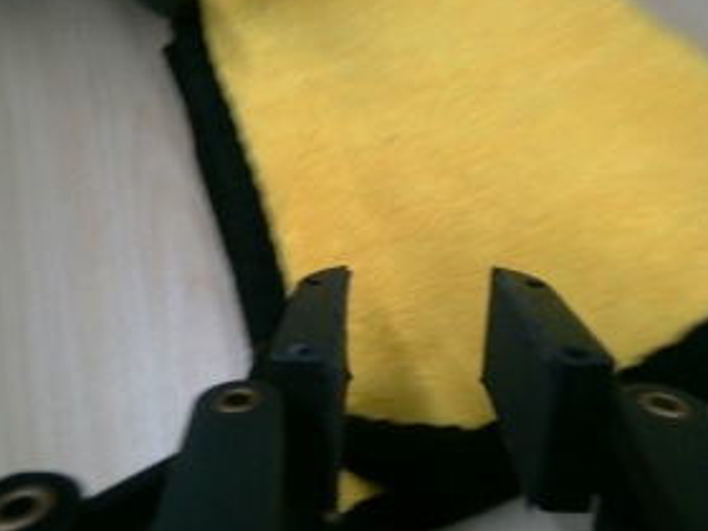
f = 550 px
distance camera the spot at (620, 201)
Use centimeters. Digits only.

15.4

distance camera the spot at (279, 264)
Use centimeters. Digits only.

15.7

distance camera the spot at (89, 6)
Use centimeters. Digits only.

25.6

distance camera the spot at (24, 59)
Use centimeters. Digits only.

23.8

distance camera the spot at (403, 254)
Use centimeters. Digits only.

15.4

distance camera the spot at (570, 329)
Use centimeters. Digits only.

7.6

